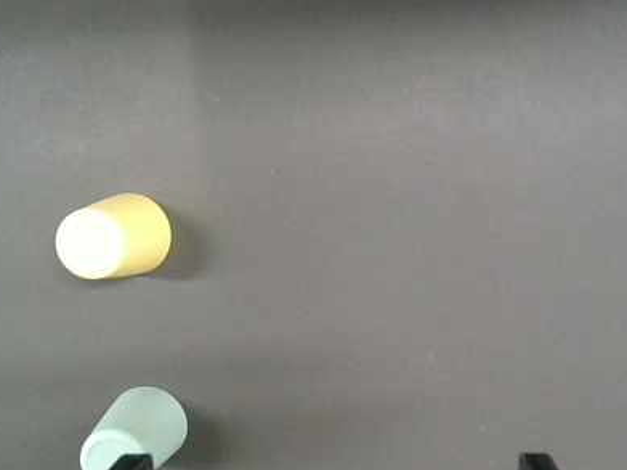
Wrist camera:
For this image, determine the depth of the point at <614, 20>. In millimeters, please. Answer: Depth: 539 mm.
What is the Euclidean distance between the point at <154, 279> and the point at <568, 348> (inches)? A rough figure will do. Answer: About 16 in, straight-line.
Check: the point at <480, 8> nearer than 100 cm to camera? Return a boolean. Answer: True
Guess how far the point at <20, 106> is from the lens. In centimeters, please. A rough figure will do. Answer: Roughly 59 cm from the viewpoint.
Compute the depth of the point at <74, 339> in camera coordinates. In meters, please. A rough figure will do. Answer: Estimated at 0.61 m.
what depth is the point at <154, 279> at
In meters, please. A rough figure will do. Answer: Roughly 0.60 m from the viewpoint.
